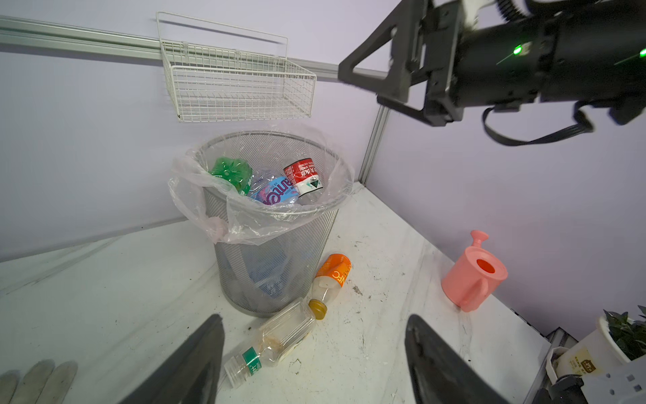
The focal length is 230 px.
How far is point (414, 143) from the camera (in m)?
0.810
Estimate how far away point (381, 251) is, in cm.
67.6
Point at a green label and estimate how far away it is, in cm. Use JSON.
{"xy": [250, 357], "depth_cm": 37.0}
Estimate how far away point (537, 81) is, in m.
0.160
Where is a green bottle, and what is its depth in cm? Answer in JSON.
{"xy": [229, 169], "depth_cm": 38.1}
